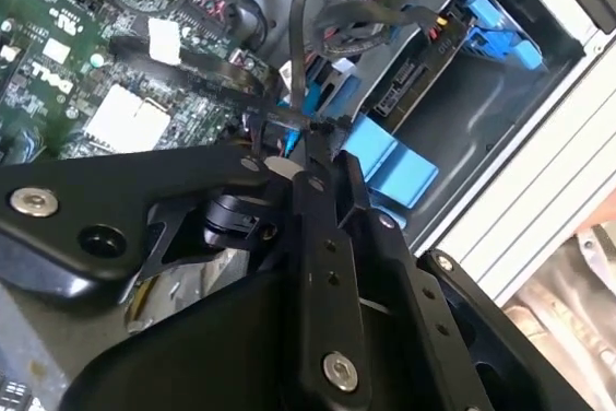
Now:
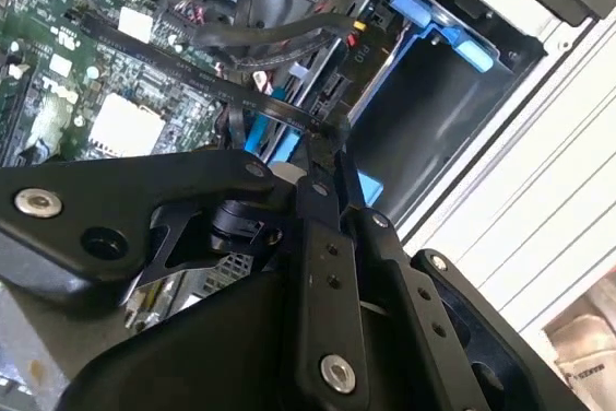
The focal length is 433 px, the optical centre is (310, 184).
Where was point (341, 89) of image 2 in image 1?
[412, 78]
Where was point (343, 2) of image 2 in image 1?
[388, 5]
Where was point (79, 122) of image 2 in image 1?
[71, 114]
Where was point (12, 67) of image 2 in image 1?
[5, 48]
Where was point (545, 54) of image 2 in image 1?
[584, 55]
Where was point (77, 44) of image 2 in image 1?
[78, 29]
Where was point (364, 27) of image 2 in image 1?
[446, 23]
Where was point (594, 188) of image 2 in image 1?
[541, 186]
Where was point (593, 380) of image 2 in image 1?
hidden
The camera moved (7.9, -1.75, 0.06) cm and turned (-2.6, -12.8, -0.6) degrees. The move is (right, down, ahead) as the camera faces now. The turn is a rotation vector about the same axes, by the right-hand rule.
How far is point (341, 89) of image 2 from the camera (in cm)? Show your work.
Match in image 1: (412, 78)
Lens distortion: small
Corrected for the turn = (412, 78) rotated by (2.6, 12.8, 0.6) degrees = (525, 49)
Parallax in x = 525 - 341 = 184 px
Pixels from centre = 525 - 310 = 215 px
Depth = (focal length × move right - pixels from centre × move ahead) / parallax = (433 × 7.9 - 215 × 0.06) / 184 = (3420.7 - 12.9) / 184 = 3407.8 / 184 = 18.5 cm
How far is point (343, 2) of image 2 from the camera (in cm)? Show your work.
Match in image 1: (388, 5)
Lens distortion: small
Corrected for the turn = (388, 5) rotated by (2.6, 12.8, 0.6) degrees = (499, -31)
Parallax in x = 499 - 343 = 156 px
Pixels from centre = 499 - 310 = 189 px
Depth = (focal length × move right - pixels from centre × move ahead) / parallax = (433 × 7.9 - 189 × 0.06) / 156 = (3420.7 - 11.34) / 156 = 3409.36 / 156 = 21.9 cm
